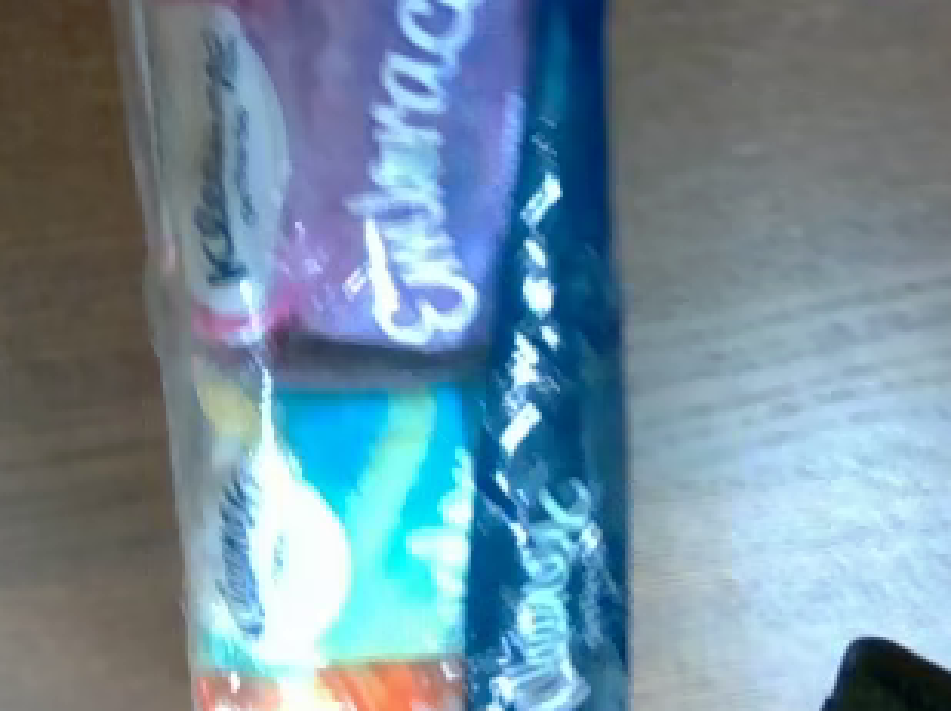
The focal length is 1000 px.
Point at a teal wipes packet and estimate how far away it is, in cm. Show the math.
Location: (343, 500)
Opposite edges: (210, 529), (466, 529)
Apparent size = 466 - 210 = 256 px
Actual size ≈ 3.5 cm
Distance from the camera = focal length × actual size / apparent size = 1000 × 3.5 / 256 = 13.7 cm
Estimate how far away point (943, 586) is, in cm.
23.2
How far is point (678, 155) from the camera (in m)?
0.184
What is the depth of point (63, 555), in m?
0.202
